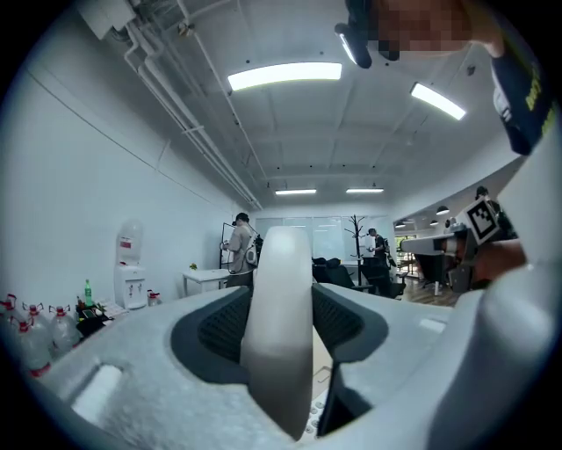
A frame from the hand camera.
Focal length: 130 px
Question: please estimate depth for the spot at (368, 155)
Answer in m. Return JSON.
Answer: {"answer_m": 3.30}

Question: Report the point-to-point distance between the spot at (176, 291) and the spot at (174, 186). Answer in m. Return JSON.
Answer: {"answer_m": 1.70}

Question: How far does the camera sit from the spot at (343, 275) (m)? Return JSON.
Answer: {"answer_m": 1.76}

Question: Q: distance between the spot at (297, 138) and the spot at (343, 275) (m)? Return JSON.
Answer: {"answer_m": 3.01}

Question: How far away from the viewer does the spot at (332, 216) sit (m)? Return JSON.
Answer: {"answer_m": 4.76}

